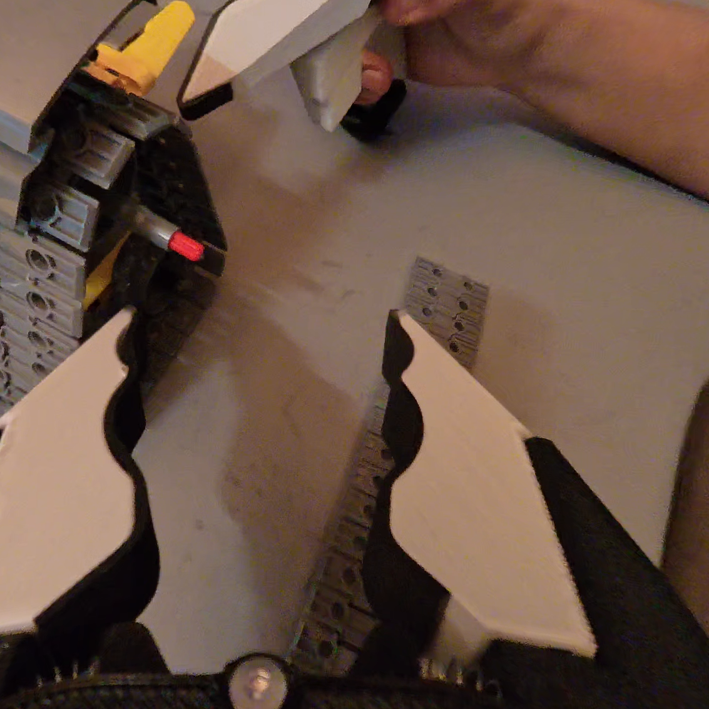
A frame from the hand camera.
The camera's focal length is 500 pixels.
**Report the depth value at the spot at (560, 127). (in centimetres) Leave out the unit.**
35.0

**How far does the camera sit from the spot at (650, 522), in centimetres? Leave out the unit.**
24.2

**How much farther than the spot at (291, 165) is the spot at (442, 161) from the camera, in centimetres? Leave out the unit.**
4.0

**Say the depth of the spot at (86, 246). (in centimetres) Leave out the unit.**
9.9

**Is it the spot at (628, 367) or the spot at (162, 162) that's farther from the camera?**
spot at (628, 367)

